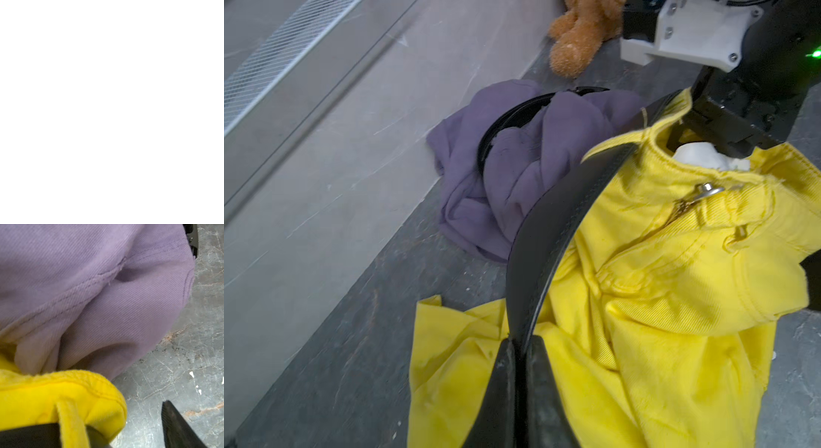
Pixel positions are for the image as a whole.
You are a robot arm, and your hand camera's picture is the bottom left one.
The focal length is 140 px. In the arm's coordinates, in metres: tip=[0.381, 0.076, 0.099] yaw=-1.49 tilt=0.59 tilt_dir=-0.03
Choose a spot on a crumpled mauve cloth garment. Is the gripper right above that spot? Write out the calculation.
Crumpled mauve cloth garment: at (45, 269)
Spot straight below the gripper: (125, 378)
Error right in the picture: about -0.057 m
Error up in the picture: about 0.085 m
Picture right, in the arm's axes = (cos(yaw), sin(yaw)) = (cos(-1.49), sin(-1.49)) = (0.081, -0.997)
Picture up, in the arm's axes = (-sin(yaw), cos(yaw)) = (0.997, 0.081)
Move = error right * picture right + error up * picture up = -0.057 * (0.081, -0.997) + 0.085 * (0.997, 0.081) = (0.080, 0.064) m
Goal = tip + move = (0.381, 0.076) + (0.080, 0.064) = (0.461, 0.140) m
Distance to move = sqrt(0.080^2 + 0.064^2) = 0.102 m
Lined up (within 0.02 m)? 0.102 >= 0.02, so no
